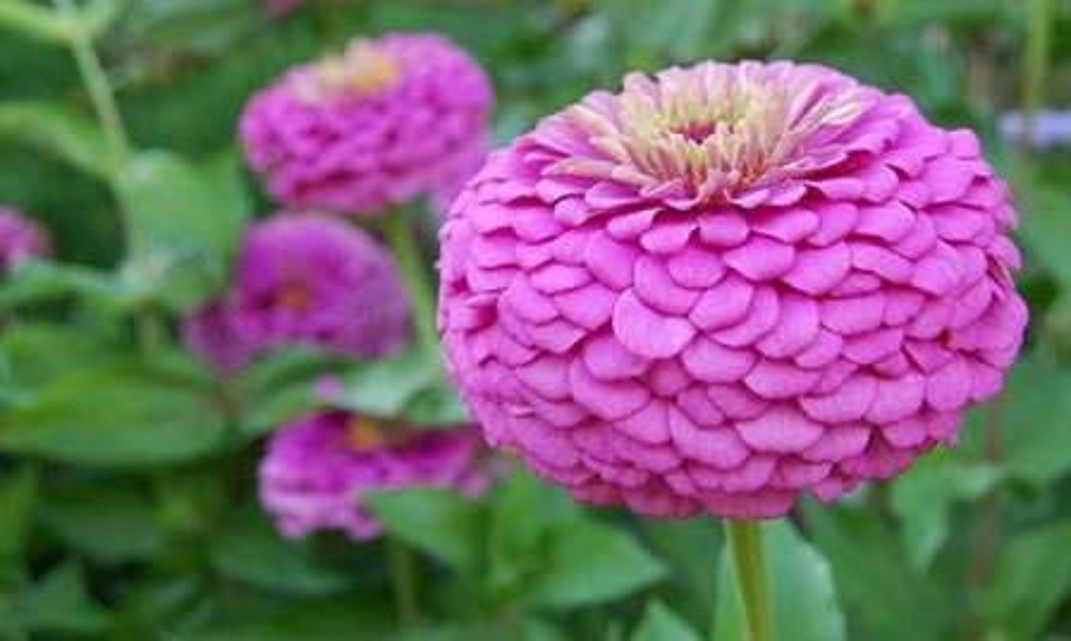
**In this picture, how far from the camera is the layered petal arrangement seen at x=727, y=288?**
52.1 cm

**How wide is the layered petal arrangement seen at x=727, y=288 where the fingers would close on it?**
10.4 cm

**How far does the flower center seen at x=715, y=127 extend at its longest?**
6.0 cm

